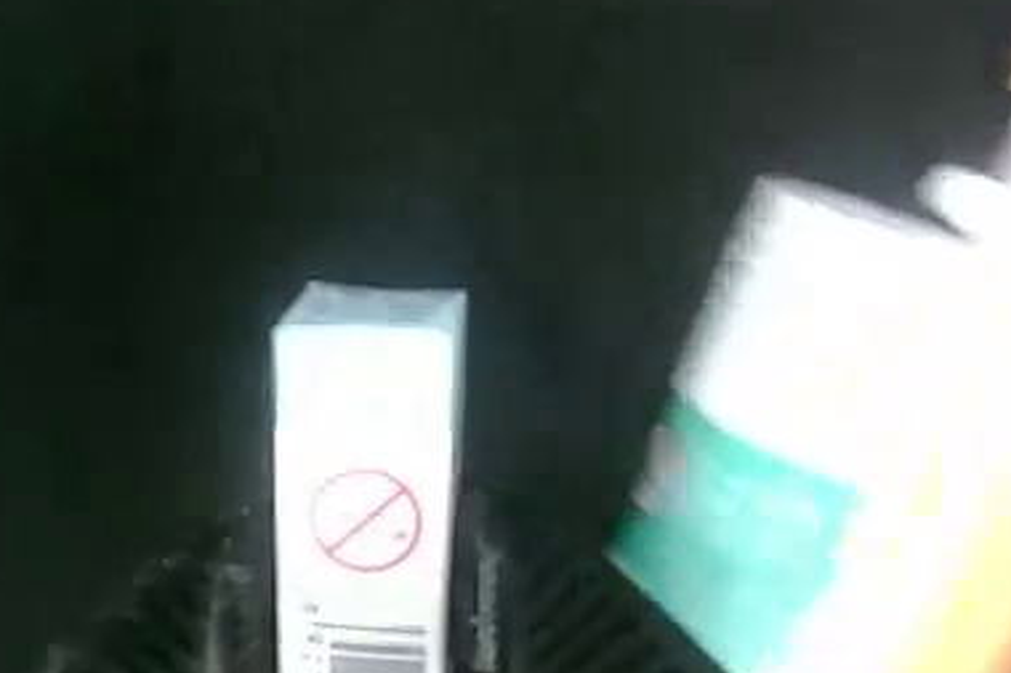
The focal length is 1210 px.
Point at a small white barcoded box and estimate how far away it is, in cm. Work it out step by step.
Position in the image: (363, 360)
Edge pixels: (278, 593), (445, 600)
Size in the image = √((445 - 278)² + (600 - 593)²) = 167 px
True size ≈ 1.6 cm
Distance from the camera = focal length × true size / size in the image = 1210 × 1.6 / 167 = 11.6 cm
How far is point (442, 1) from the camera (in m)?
0.113
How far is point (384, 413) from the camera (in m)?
0.109
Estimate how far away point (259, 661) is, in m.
0.118
